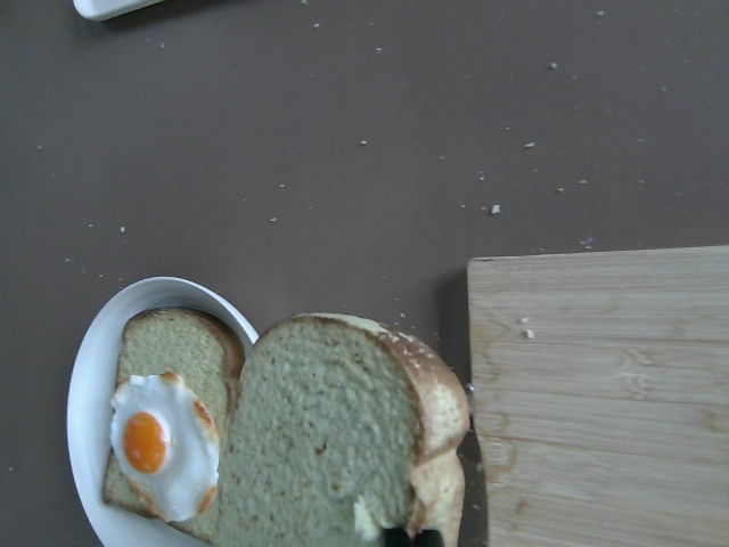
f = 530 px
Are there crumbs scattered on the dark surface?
Yes, small crumbs are scattered across the dark surface.
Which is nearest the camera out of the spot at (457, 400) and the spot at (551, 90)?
spot at (457, 400)
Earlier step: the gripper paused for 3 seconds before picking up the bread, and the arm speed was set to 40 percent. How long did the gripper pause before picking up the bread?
The gripper paused for 3 seconds.
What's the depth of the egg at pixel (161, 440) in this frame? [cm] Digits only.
34.3
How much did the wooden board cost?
Can't tell from the photo.
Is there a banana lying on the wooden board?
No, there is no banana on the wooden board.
